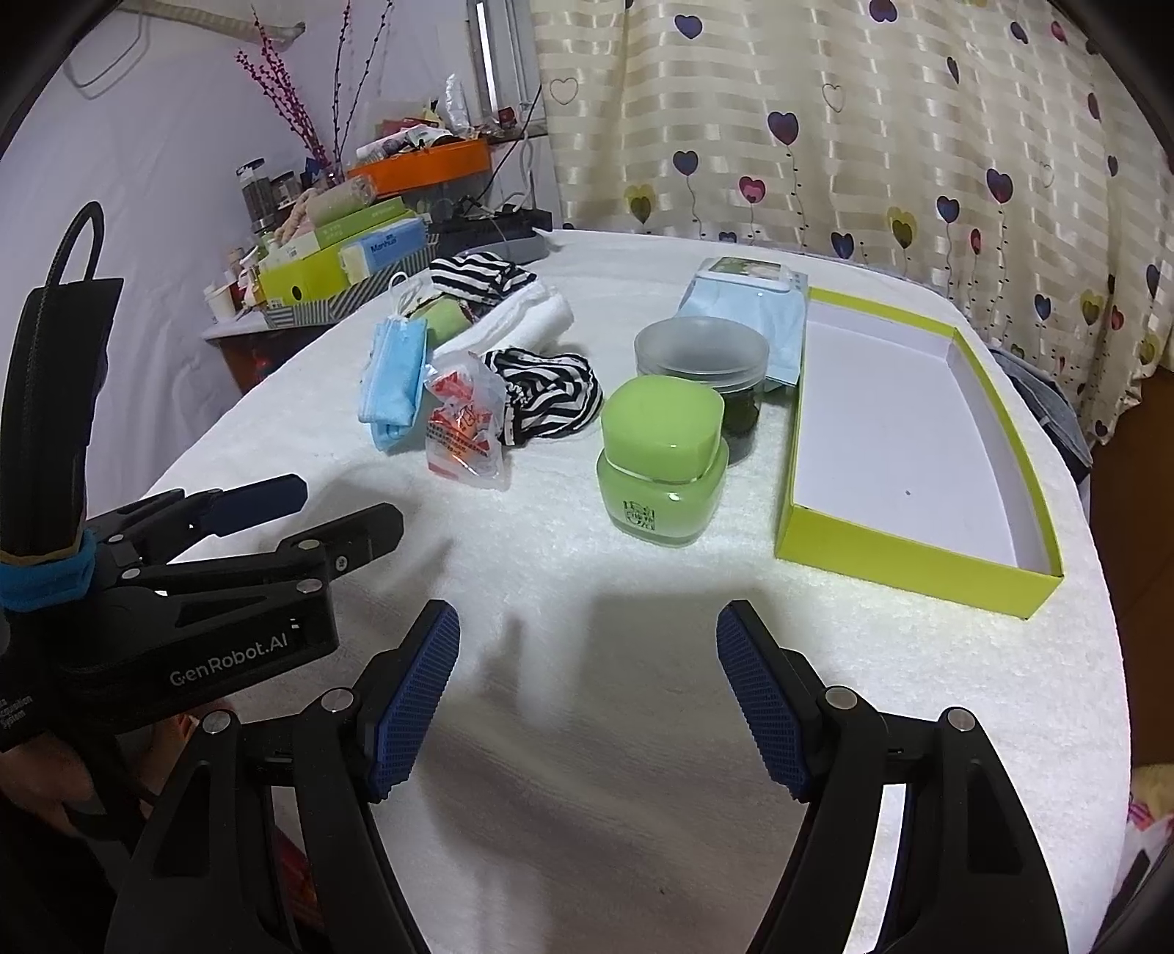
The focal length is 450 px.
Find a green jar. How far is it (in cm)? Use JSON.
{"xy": [662, 461], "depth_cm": 16.6}
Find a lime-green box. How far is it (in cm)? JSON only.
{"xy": [910, 485], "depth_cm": 20.3}
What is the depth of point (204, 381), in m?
0.843
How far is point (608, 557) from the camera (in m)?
0.199
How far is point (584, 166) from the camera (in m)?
0.607
